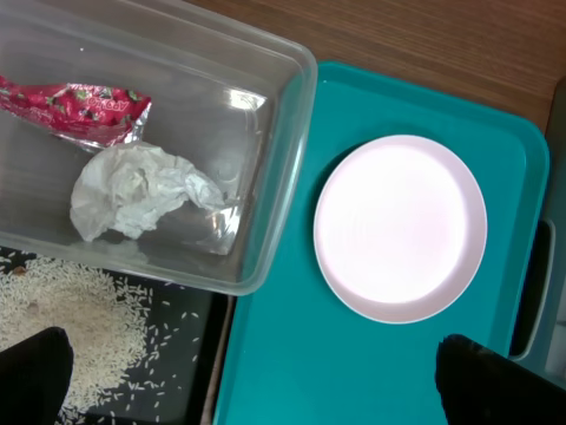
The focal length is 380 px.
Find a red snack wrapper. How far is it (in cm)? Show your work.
Location: (91, 113)
Endpoints: (56, 134), (63, 84)
Size in the image = sqrt((63 - 56)^2 + (134 - 84)^2) = 50 px
True size ≈ 4.2 cm
Distance = focal length * true size / size in the image = 380 * 4.2 / 50 = 31.9 cm
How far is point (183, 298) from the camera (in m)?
0.365
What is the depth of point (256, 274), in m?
0.273
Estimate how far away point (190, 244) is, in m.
0.365
